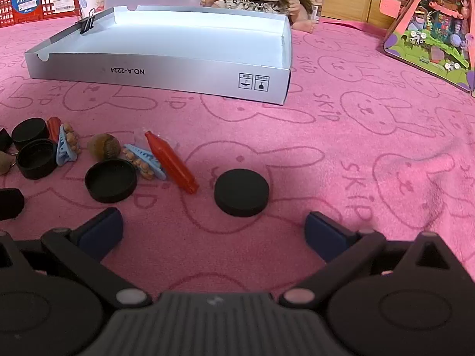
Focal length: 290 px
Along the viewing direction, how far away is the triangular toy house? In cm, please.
34.2 cm
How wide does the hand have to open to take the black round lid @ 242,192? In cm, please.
3.3 cm
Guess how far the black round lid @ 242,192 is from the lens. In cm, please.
16.8 cm
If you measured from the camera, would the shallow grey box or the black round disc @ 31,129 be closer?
The black round disc
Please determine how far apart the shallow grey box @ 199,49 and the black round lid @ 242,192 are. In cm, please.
24.0 cm
